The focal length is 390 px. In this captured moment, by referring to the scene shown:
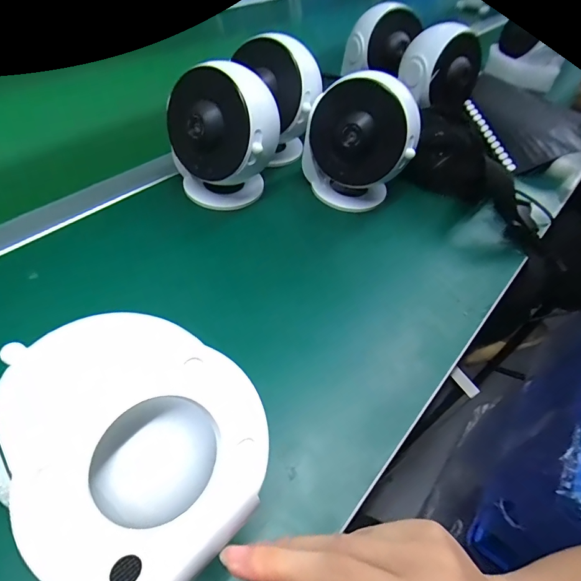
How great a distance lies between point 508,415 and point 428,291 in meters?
0.52

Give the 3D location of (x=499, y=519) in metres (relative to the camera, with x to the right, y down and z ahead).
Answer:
(0.263, 0.289, 0.495)

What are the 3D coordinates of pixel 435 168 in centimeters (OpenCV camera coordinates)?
(16.4, -13.8, 44.5)

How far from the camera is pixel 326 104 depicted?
0.38 m

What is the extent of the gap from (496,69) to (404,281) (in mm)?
602

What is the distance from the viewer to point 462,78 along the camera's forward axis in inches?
19.55

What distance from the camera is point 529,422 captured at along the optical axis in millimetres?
680

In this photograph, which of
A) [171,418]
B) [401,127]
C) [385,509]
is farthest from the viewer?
[385,509]

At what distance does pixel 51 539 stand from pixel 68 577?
1.3 cm

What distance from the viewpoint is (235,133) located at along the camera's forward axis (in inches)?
13.78

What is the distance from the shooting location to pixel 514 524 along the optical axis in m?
0.47

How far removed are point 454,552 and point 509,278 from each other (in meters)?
0.30

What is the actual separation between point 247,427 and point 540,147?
0.53 meters

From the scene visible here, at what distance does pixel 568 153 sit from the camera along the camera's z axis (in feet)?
1.70

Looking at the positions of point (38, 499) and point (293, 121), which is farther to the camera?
point (293, 121)

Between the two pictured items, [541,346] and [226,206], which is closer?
[226,206]

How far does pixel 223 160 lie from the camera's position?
366 mm

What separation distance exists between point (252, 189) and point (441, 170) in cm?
21.2

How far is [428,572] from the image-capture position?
145mm

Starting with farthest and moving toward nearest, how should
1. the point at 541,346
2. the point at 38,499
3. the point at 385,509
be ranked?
the point at 385,509, the point at 541,346, the point at 38,499

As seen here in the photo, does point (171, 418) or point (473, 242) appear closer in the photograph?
point (171, 418)

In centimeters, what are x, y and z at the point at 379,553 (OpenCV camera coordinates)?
(3.5, 10.4, 15.6)

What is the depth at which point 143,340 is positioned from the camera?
0.615 ft
